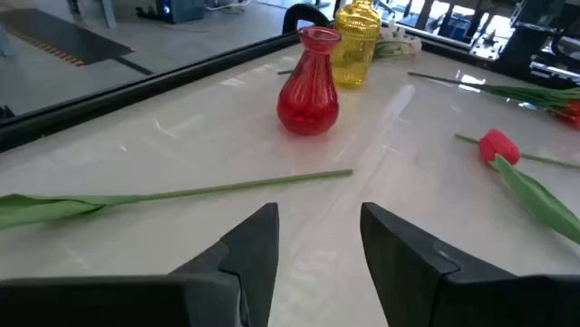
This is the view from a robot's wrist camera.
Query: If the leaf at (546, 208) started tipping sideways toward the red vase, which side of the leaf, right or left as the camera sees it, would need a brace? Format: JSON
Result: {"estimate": "left"}
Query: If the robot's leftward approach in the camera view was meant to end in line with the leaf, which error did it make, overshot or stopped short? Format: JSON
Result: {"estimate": "overshot"}
